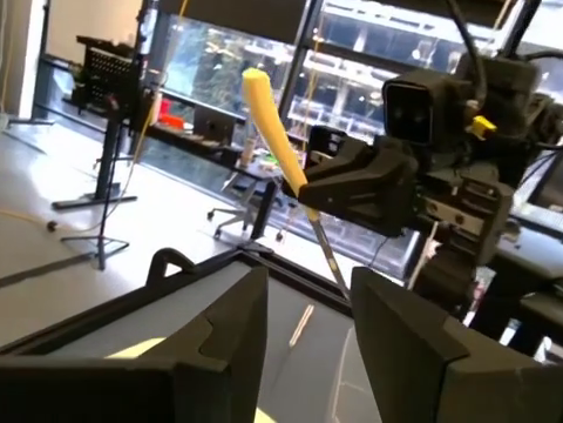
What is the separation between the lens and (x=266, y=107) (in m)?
0.209

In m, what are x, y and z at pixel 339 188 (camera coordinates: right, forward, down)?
(0.038, 0.251, -0.015)

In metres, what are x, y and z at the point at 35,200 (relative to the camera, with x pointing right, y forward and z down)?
(-1.745, 2.637, -0.079)

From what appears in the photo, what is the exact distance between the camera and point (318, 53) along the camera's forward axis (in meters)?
3.460

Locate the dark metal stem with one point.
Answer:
(329, 254)

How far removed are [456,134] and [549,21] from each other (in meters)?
3.418

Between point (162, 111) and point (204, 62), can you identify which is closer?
point (162, 111)

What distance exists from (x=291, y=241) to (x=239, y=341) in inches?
129.46

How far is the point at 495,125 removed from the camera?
0.307 meters

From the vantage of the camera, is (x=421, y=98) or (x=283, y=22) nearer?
(x=421, y=98)

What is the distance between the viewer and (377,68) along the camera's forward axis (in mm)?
3335

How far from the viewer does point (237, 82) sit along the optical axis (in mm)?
3707

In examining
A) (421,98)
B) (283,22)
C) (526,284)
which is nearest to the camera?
(421,98)

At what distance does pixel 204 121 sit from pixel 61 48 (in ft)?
8.998

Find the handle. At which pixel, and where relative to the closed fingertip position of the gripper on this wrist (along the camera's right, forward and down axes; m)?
(269,112), offset (-0.015, 0.102, -0.075)

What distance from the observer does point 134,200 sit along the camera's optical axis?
323.2cm

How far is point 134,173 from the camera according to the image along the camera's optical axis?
3861 millimetres

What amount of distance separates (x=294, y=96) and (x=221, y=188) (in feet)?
3.761

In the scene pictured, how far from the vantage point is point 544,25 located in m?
2.840
